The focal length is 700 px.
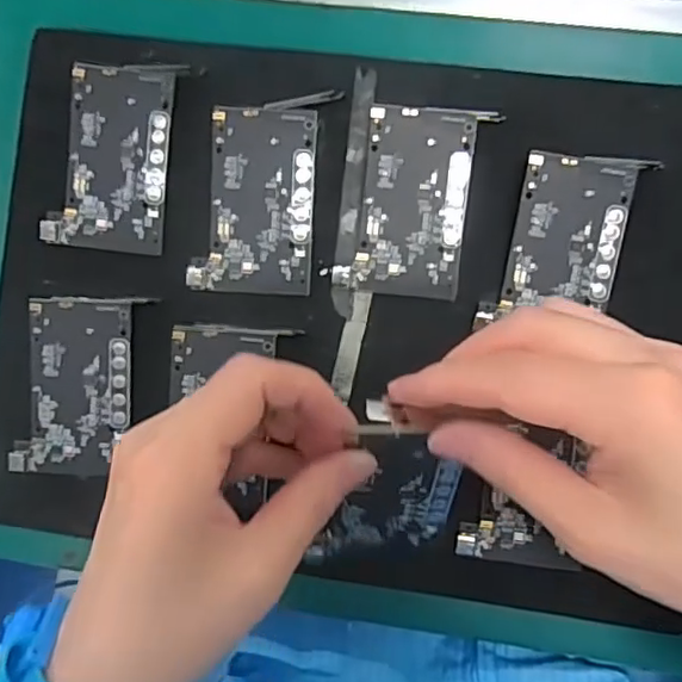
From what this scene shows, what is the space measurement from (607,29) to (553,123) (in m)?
0.068

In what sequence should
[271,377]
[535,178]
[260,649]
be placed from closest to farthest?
[271,377]
[535,178]
[260,649]

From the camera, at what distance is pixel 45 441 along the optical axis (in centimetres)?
34.2

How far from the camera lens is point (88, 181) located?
33.8 centimetres

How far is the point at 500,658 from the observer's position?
346 millimetres

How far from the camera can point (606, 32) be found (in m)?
0.342

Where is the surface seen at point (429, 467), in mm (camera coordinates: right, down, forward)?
(35, 50, 273)

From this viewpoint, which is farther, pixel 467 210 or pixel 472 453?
pixel 467 210

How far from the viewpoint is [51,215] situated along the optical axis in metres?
0.340

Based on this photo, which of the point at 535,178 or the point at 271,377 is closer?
the point at 271,377

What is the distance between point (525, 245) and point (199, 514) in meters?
0.191

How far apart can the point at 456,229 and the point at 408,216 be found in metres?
0.023

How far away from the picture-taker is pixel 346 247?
1.103ft

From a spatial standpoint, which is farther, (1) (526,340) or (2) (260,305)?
(2) (260,305)

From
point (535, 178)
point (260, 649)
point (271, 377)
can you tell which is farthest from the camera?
point (260, 649)

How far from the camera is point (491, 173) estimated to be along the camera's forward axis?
1.054 feet

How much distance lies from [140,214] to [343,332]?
11.5 centimetres

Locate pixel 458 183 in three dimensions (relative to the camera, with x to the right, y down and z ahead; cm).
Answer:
(5.4, -7.3, 32.3)

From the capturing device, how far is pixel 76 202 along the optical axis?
33.9 cm

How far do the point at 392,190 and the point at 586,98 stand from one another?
0.322 ft

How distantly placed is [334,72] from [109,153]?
0.115 m

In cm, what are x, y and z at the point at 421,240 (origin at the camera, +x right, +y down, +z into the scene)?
(3.8, -4.7, 32.7)

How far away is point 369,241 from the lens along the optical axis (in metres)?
0.328
